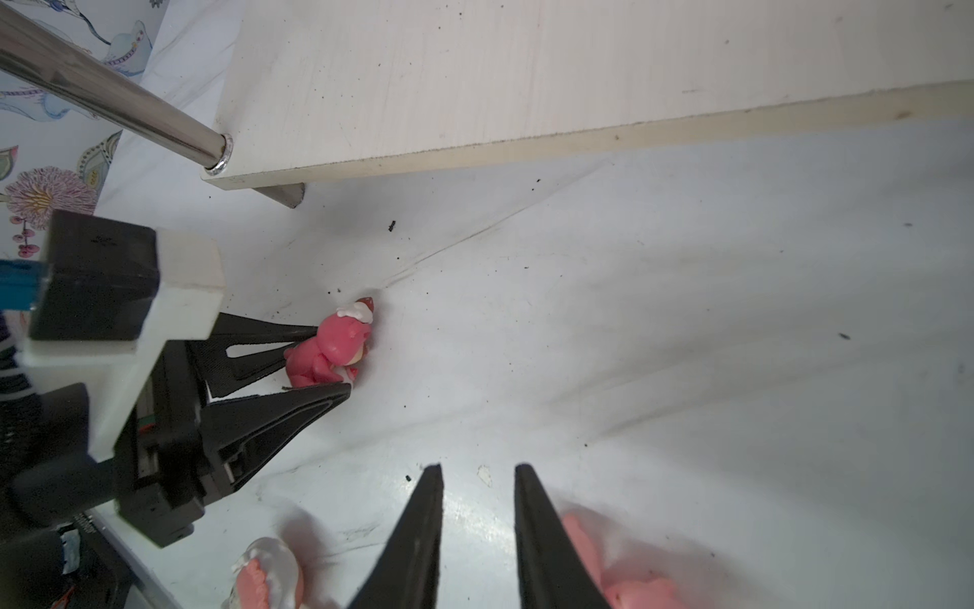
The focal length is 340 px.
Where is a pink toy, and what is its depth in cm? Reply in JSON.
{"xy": [336, 347], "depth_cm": 21.2}
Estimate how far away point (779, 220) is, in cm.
15.9
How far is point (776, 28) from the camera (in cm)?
11.6
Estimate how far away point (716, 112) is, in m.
0.120
